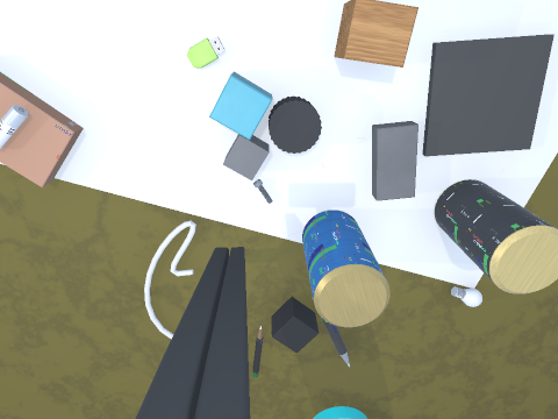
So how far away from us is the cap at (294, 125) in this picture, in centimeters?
Depth: 35.3 centimeters.
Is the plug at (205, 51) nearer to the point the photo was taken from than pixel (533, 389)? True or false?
True
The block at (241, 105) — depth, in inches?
The block at (241, 105) sits about 13.2 inches away.
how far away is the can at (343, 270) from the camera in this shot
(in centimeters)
31.4 centimeters.
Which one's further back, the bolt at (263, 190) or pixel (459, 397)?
Farther: pixel (459, 397)
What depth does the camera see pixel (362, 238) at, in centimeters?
I'd say 37.4 centimeters.
